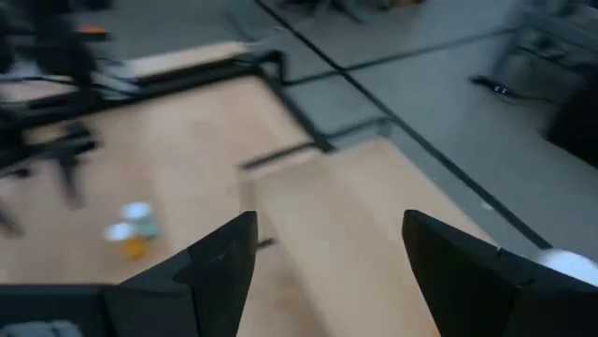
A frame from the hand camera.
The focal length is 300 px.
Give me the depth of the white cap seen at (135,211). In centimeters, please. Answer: 41 centimeters or so.
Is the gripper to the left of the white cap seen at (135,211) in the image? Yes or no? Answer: No.
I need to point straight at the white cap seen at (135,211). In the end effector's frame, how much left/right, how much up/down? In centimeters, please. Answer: It's 23 centimeters to the left and 14 centimeters down in the gripper's frame.
